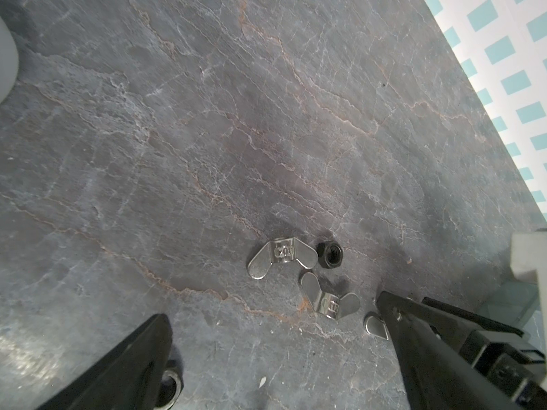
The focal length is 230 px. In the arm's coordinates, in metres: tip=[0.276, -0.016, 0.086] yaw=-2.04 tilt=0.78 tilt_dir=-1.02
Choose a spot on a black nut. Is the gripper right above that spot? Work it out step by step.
Black nut: pixel (330, 251)
Going straight down, the gripper lands at: (226, 293)
Offset right in the image ~ 0.089 m
Offset up in the image ~ 0.026 m
Image right, in the arm's axes = (cos(yaw), sin(yaw)) = (cos(-2.04), sin(-2.04)) = (-0.452, -0.892)
Image up, in the arm's axes = (-sin(yaw), cos(yaw)) = (0.892, -0.452)
Move = offset right * image right + offset up * image up = 0.089 * (-0.452, -0.892) + 0.026 * (0.892, -0.452) = (-0.017, -0.091) m
New position = tip + move = (0.276, -0.016) + (-0.017, -0.091) = (0.259, -0.107) m
Length of the move = sqrt((-0.017)**2 + (-0.091)**2) = 0.093 m
Lined up (within 0.02 m)? 0.093 >= 0.02, so no
